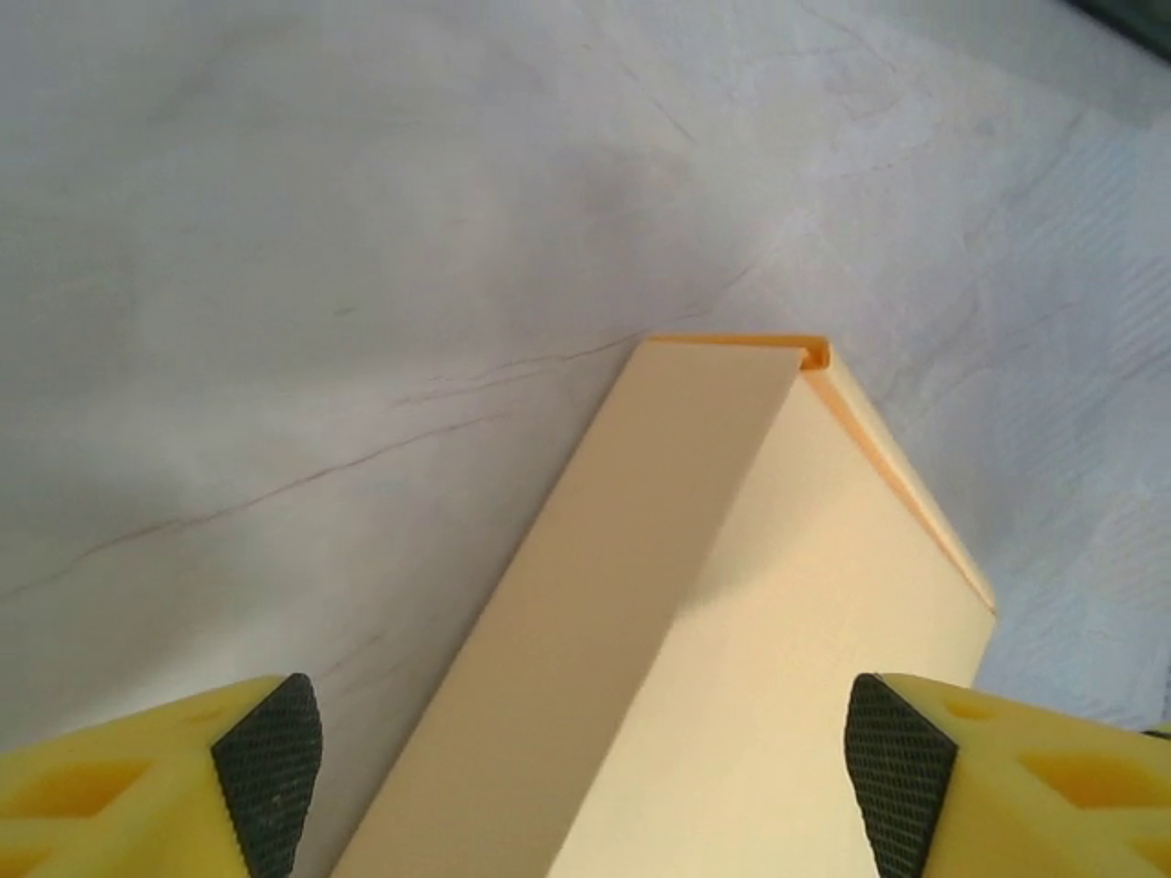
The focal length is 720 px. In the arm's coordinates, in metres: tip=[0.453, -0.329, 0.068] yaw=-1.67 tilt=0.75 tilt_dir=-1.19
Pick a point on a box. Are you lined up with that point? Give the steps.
Box: pixel (732, 641)
Going straight down, the gripper lands at: (427, 619)
Gap right in the image ≈ 0.029 m
Gap up in the image ≈ 0.002 m
Image right, in the arm's axes = (cos(yaw), sin(yaw)) = (cos(-1.67), sin(-1.67)) = (-0.099, -0.995)
Image up, in the arm's axes = (-sin(yaw), cos(yaw)) = (0.995, -0.099)
Move = gap right * image right + gap up * image up = 0.029 * (-0.099, -0.995) + 0.002 * (0.995, -0.099) = (-0.001, -0.029) m
Goal = tip + move = (0.453, -0.329) + (-0.001, -0.029) = (0.452, -0.358) m
Length of the move = sqrt((-0.001)^2 + (-0.029)^2) = 0.029 m
Lined up (within 0.02 m)? 0.029 >= 0.02, so no
